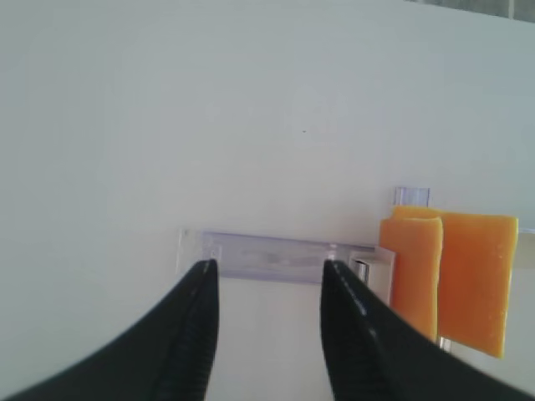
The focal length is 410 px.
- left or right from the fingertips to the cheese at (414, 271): right
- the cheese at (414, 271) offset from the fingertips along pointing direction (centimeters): 11.5
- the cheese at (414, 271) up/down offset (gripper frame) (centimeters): down 7.4
